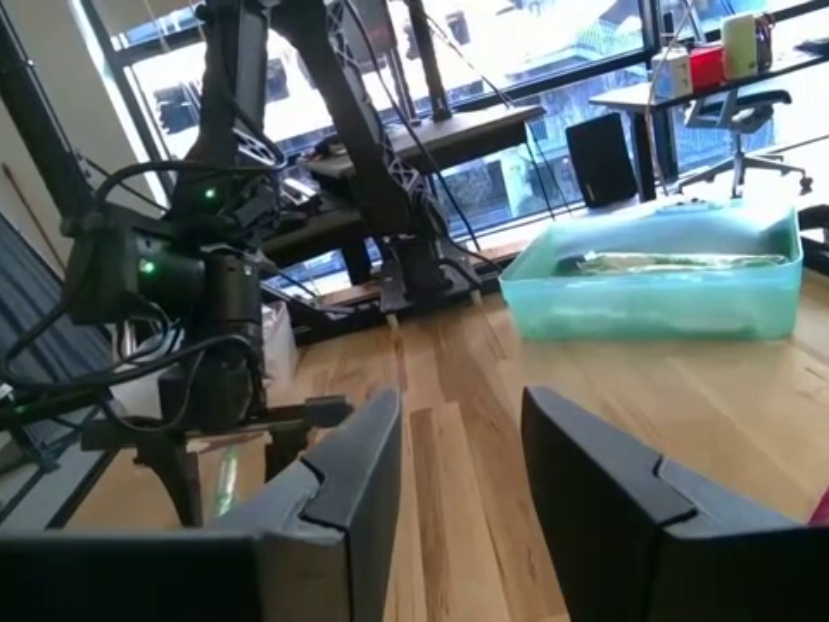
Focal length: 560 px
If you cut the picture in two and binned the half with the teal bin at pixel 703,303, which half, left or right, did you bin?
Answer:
right
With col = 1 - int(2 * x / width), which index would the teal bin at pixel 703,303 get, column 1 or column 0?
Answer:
column 0
